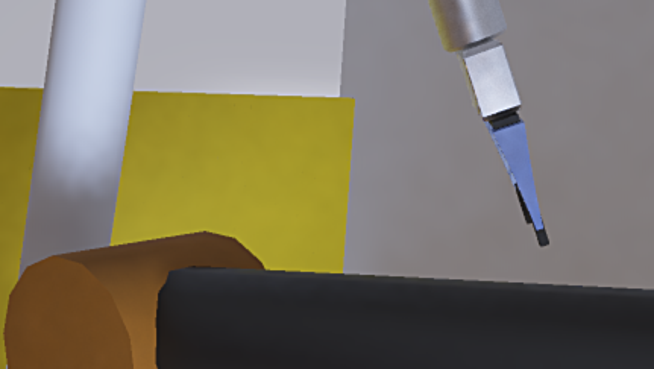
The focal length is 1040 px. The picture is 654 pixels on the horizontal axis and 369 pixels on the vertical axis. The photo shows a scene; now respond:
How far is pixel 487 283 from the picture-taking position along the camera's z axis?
44.3 cm

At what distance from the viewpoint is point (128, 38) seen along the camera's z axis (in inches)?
26.73

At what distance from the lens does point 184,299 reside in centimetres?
51.3

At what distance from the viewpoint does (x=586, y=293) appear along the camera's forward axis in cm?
40.4

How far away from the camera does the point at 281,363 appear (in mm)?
460

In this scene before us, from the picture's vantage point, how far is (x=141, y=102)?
120.8cm

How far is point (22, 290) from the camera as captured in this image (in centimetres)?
54.8

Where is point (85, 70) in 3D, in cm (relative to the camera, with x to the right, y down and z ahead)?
(-15.5, -7.4, 66.7)

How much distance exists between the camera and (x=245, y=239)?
1274 mm

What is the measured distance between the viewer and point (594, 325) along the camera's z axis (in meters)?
0.383
